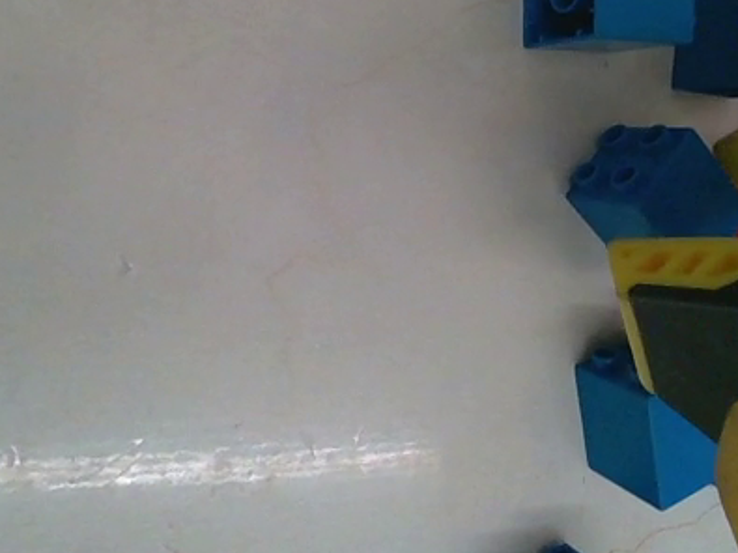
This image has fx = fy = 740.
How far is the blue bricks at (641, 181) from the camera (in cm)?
21.9
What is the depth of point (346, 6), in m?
0.204
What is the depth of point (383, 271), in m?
0.214
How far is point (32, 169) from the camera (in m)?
0.173
